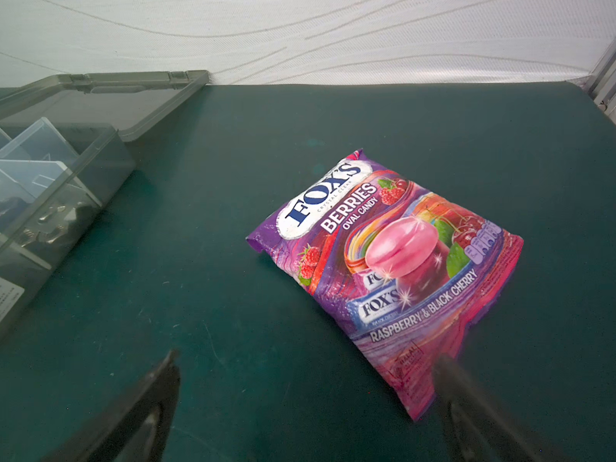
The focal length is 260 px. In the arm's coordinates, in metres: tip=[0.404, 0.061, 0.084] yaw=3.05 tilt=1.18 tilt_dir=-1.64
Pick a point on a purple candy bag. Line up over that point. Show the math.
Purple candy bag: pixel (383, 260)
Where the gripper would land: (311, 405)
Gap right in the picture ≈ 0.049 m
Gap up in the picture ≈ 0.067 m
Picture right, in the arm's axes = (cos(yaw), sin(yaw)) = (cos(3.05), sin(3.05)) = (-0.996, 0.091)
Picture up, in the arm's axes = (-sin(yaw), cos(yaw)) = (-0.091, -0.996)
Move = gap right * picture right + gap up * picture up = 0.049 * (-0.996, 0.091) + 0.067 * (-0.091, -0.996) = (-0.055, -0.062) m
Target = tip + move = (0.404, 0.061) + (-0.055, -0.062) = (0.349, -0.001) m
Length of the move = sqrt((-0.055)^2 + (-0.062)^2) = 0.083 m
Lined up before the move (within 0.02 m)? 0.083 >= 0.02, so no
